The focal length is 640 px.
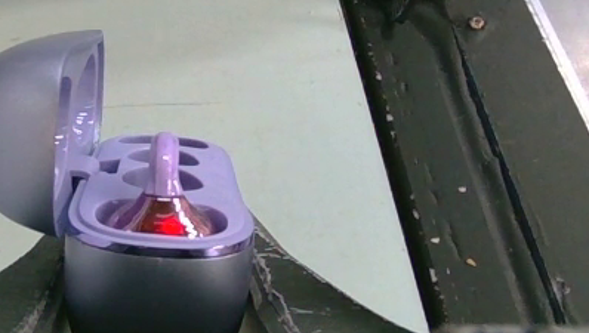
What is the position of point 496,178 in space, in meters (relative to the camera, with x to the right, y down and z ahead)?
(0.116, 0.006, 0.405)

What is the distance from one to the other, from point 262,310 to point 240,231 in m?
0.012

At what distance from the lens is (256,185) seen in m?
0.385

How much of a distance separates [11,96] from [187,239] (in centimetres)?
3.7

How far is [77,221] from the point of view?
8.7cm

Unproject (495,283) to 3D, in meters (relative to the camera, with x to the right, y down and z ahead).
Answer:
(0.105, 0.062, 0.372)

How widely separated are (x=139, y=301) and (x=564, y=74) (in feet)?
1.372

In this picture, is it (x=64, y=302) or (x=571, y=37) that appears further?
(x=571, y=37)

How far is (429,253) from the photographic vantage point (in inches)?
14.80

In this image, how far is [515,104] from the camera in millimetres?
434

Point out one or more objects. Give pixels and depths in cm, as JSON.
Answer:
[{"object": "charging case", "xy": [160, 292], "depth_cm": 8.4}, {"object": "black base rail", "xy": [458, 151], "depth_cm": 41.2}]

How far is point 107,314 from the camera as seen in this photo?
0.080m

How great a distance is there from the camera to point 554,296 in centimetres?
37.1

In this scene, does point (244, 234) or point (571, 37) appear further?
point (571, 37)

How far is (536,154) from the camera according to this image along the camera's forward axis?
417 millimetres

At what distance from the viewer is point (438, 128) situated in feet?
1.374

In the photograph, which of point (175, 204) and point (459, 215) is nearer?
point (175, 204)

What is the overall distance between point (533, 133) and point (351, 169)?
0.116 m
